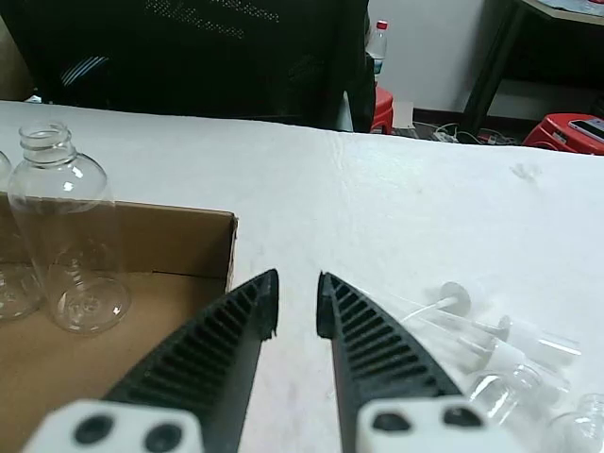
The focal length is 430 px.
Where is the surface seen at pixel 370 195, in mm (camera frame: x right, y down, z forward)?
(69, -24, 409)

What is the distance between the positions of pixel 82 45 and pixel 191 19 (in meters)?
0.15

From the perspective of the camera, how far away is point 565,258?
0.36 m

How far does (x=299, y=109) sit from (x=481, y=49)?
1.39 m

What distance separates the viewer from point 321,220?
376 mm

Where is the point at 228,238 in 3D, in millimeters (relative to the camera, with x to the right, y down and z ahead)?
(-46, 11, 282)

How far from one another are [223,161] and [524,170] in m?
0.32

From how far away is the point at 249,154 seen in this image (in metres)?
0.45

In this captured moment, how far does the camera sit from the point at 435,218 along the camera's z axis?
1.275ft

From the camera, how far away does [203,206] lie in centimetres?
38.2

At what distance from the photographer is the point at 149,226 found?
0.28m

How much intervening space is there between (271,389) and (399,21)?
1.65m

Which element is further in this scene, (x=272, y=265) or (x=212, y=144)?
(x=212, y=144)

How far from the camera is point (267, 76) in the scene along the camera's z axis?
0.54 meters

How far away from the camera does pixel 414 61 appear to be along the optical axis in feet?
5.59

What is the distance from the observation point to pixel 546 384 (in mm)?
265

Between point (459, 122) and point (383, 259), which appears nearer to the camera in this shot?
point (383, 259)

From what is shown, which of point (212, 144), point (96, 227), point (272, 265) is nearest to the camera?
point (96, 227)

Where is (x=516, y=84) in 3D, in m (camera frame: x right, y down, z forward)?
(0.871, -0.544, 1.717)

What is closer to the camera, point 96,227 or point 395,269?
point 96,227

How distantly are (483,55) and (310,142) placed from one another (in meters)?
1.50

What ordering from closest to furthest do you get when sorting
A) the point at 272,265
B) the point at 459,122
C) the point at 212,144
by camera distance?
the point at 272,265 → the point at 212,144 → the point at 459,122

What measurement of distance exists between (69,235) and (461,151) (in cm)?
41.1
